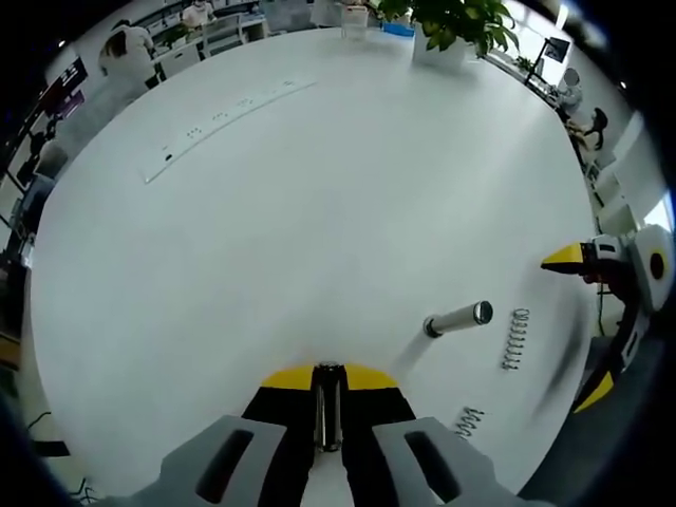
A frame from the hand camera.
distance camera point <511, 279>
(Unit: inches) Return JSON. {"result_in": 6.2}
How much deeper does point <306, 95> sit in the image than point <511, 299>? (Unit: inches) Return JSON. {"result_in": 4.1}
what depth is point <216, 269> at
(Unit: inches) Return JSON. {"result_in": 6.1}
